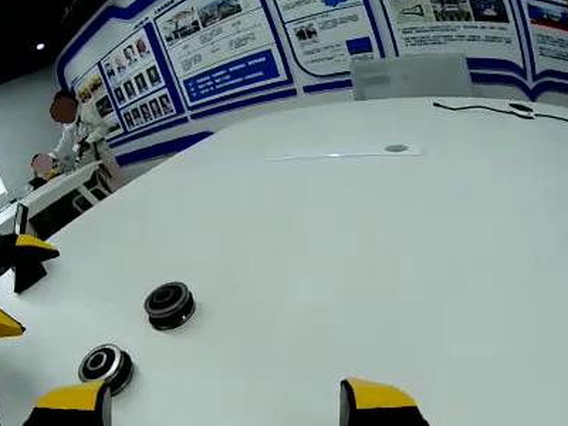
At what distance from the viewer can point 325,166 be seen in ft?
1.552

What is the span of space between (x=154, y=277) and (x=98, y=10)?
146.91 inches

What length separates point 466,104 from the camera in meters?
0.726

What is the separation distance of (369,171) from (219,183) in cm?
26.4

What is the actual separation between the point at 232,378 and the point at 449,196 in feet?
0.957

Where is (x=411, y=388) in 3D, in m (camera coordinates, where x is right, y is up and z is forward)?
(0.076, -0.093, 0.136)

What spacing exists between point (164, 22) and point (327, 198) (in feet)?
9.389

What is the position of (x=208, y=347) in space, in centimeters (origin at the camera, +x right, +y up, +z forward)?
(-5.2, -9.7, 19.6)

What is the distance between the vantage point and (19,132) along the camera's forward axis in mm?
2737

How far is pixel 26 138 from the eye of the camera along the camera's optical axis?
2.825 metres

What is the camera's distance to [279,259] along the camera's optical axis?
0.279 metres

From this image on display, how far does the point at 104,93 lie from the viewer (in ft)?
9.991

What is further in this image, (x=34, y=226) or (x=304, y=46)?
(x=304, y=46)

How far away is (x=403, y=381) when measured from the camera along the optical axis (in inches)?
5.57

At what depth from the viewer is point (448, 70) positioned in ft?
2.747

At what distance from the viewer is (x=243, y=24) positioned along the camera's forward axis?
2084 millimetres

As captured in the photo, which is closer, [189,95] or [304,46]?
[304,46]

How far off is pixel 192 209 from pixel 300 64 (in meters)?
2.045

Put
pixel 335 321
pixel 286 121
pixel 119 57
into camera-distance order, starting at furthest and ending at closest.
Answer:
pixel 119 57, pixel 286 121, pixel 335 321

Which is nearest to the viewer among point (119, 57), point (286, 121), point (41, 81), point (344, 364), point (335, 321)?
point (344, 364)

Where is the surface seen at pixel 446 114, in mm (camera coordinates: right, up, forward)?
(419, 253, 653)

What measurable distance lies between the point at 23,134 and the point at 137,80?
1865 millimetres

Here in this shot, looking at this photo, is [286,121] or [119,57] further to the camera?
[119,57]
